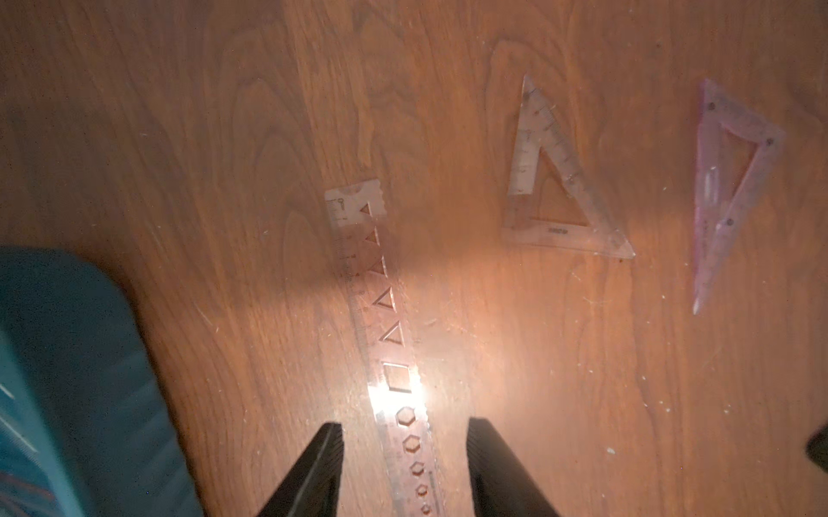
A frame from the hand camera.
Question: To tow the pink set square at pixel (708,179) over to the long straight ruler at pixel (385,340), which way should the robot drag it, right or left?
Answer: Left.

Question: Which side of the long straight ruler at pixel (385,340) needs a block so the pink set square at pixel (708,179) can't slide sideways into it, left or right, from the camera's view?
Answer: Right.

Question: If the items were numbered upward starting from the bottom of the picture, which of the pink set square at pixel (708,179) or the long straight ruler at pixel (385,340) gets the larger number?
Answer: The pink set square.

